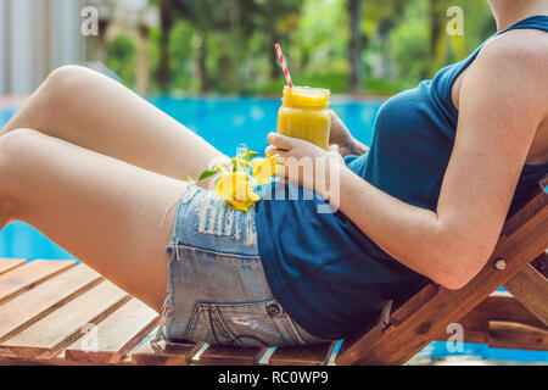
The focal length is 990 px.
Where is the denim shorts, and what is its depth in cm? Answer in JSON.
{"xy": [221, 279], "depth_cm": 153.8}
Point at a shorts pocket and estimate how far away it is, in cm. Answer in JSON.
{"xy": [242, 324], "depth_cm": 156.7}
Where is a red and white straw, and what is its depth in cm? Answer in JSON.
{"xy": [284, 65], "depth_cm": 161.5}
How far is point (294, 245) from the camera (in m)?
1.53
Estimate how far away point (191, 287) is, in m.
1.55
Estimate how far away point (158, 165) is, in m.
1.80
